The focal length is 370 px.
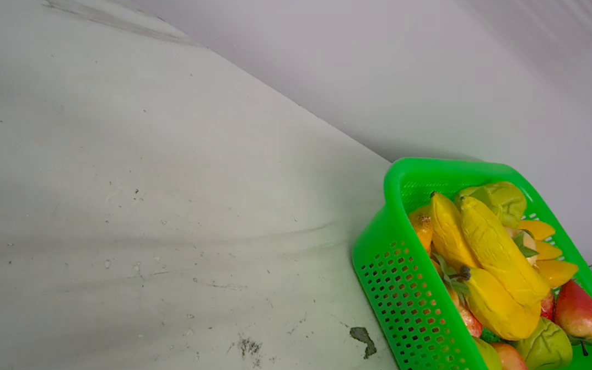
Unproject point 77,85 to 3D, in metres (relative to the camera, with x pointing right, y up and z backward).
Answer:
(-0.179, 0.075, -0.309)

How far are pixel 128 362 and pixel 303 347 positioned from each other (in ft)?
0.439

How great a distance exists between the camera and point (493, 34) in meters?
0.450

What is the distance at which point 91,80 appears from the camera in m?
0.321

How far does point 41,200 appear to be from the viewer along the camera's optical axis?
242 millimetres

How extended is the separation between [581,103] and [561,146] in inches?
2.70

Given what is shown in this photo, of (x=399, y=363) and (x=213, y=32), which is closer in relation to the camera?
(x=399, y=363)

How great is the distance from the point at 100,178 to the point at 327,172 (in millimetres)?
252

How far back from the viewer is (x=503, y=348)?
371mm

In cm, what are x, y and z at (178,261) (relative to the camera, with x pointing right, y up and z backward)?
(-8.8, -5.4, -27.4)

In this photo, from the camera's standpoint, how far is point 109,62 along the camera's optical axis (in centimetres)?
34.3

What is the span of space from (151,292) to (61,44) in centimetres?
22.0

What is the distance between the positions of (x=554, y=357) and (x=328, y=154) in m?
0.340

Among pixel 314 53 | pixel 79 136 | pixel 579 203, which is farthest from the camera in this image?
pixel 579 203

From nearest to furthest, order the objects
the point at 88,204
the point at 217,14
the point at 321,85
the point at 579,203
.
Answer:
the point at 88,204, the point at 217,14, the point at 321,85, the point at 579,203

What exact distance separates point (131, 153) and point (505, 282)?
356 millimetres

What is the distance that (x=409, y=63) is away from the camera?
47.4 cm

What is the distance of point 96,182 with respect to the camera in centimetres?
27.2

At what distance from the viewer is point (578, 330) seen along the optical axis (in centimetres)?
44.9

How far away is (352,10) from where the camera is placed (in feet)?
1.420

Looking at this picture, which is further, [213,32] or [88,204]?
[213,32]

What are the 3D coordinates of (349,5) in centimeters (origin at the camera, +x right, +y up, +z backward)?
(5.9, 18.4, -42.9)

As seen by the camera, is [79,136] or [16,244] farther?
[79,136]
